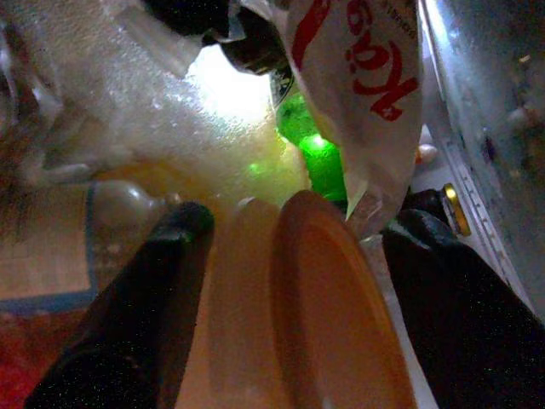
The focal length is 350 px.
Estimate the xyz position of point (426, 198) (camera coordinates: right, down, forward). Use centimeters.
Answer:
(18.7, -0.6, 43.3)

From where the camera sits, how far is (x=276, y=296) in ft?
0.306

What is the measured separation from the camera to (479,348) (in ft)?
0.201

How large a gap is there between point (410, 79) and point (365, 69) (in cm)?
3.6

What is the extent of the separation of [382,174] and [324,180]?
0.281ft

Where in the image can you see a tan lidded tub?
(331, 315)

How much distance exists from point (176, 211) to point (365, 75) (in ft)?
0.596

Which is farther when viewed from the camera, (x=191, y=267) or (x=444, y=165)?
(x=444, y=165)

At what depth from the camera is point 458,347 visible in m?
0.066

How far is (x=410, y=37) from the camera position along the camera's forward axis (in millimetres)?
236

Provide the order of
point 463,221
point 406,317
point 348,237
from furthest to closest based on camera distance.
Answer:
point 463,221, point 348,237, point 406,317

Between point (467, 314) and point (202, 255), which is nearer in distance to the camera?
point (467, 314)

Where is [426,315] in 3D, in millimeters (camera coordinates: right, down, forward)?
(33, 25, 77)

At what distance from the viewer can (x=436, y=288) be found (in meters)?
0.073

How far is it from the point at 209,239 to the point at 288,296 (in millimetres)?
26

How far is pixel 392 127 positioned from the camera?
0.793 ft

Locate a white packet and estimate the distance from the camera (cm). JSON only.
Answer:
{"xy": [358, 95], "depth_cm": 22.9}

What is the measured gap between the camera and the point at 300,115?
31.1 cm

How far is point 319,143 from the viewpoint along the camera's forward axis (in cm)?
32.4
